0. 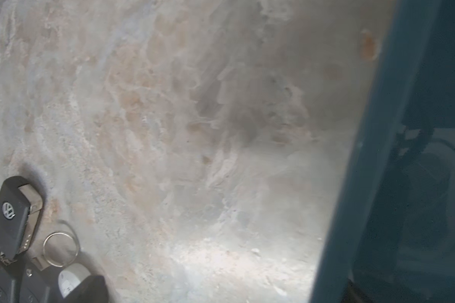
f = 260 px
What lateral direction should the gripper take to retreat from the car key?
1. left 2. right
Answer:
2
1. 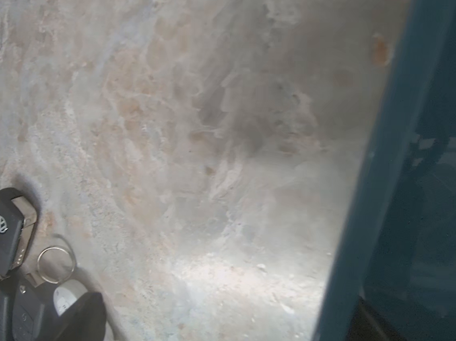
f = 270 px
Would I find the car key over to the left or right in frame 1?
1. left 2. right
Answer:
1
